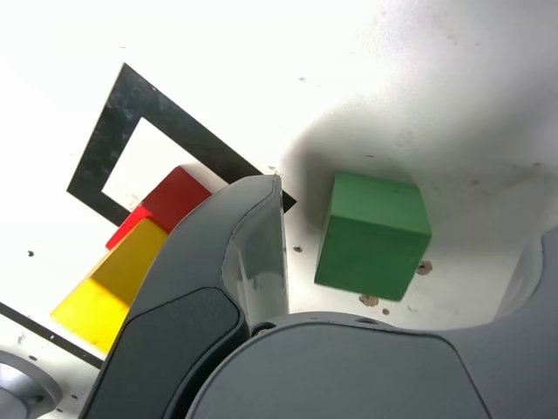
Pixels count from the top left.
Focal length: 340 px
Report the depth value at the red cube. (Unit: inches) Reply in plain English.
Approximately 6.4 inches.
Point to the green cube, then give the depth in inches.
(x=372, y=234), 5.3 inches
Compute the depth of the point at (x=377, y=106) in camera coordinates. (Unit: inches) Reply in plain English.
5.8 inches, roughly.
